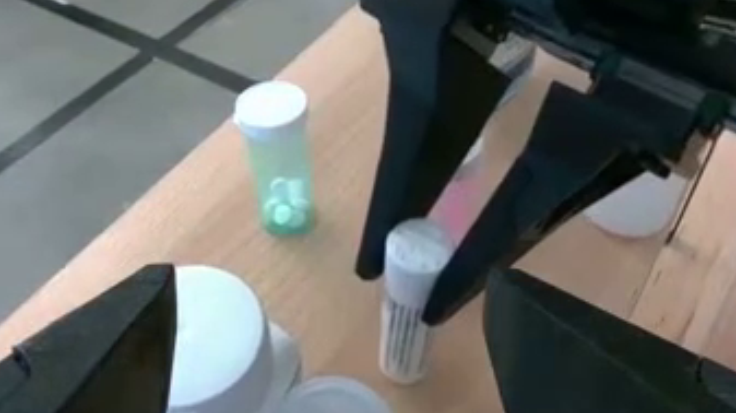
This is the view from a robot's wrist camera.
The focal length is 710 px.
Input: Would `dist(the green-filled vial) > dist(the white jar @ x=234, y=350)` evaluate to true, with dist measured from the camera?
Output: Yes
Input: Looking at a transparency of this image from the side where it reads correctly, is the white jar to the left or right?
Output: Left
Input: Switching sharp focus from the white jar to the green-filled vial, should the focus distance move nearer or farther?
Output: Farther
